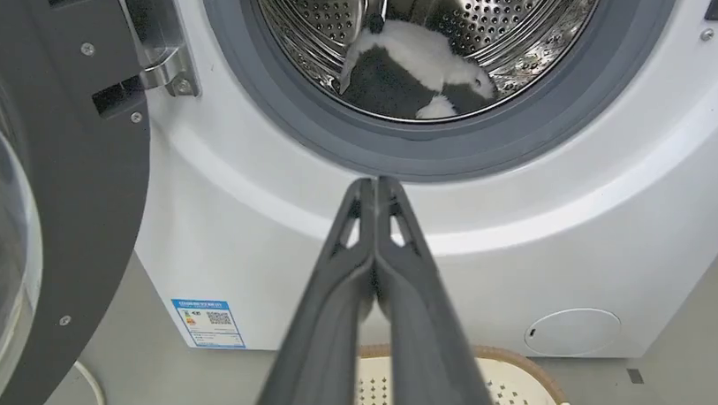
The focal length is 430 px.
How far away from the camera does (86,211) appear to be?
30.3 centimetres

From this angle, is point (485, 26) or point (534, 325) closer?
point (534, 325)

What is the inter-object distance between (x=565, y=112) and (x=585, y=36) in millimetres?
68

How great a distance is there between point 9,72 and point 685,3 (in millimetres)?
429

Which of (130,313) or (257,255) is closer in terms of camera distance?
(257,255)

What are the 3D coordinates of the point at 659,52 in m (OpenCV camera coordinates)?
(0.227, -0.113, 0.302)

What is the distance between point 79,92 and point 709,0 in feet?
1.399

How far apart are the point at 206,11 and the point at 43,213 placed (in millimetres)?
173

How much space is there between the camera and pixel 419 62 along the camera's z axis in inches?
20.26

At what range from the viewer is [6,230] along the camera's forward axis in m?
0.237

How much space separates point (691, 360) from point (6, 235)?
75.6cm

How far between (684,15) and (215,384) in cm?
65.1

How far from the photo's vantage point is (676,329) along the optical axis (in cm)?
60.8

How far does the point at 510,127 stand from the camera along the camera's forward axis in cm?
38.6

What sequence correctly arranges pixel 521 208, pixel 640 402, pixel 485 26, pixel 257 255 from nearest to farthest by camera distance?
pixel 521 208 → pixel 257 255 → pixel 640 402 → pixel 485 26

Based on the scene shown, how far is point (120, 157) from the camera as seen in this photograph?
0.310 m

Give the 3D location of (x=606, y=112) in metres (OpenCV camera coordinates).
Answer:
(0.205, -0.074, 0.340)

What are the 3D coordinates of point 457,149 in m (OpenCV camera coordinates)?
(0.091, -0.049, 0.397)

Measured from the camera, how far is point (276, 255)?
1.516 feet

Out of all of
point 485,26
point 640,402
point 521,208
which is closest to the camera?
point 521,208

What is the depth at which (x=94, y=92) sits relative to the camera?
0.908 feet

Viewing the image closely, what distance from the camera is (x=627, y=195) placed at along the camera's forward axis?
1.214 feet

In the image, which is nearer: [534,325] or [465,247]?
[465,247]
